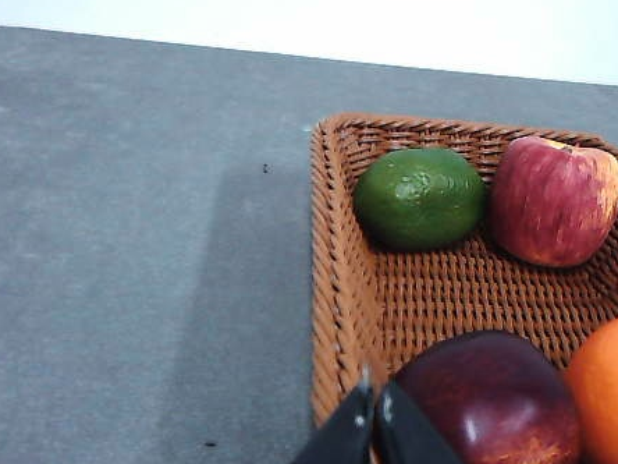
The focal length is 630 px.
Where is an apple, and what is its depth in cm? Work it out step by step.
Location: (556, 190)
Edges: (492, 191), (615, 216)
Apparent span = √((615 − 492)² + (216 − 191)²) = 126 px
Real span ≈ 6.7 cm
Distance from the camera = focal length × real span ÷ apparent span = 630 × 6.7 ÷ 126 = 33.5 cm
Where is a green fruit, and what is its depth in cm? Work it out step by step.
Location: (421, 197)
Edges: (420, 149), (420, 250)
Apparent span = 250 − 149 = 101 px
Real span ≈ 5.6 cm
Distance from the camera = focal length × real span ÷ apparent span = 630 × 5.6 ÷ 101 = 34.9 cm
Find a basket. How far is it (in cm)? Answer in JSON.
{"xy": [383, 304], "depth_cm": 32.6}
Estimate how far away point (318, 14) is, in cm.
68.8
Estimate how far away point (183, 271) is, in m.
0.349
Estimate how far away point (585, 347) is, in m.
0.246
